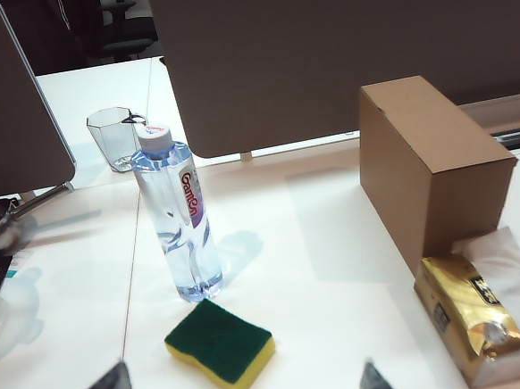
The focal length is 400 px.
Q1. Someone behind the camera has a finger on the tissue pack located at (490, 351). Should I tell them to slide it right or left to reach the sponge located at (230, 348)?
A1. left

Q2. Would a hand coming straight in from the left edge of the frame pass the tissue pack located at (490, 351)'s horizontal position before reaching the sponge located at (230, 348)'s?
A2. no

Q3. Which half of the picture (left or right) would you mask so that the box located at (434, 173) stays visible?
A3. left

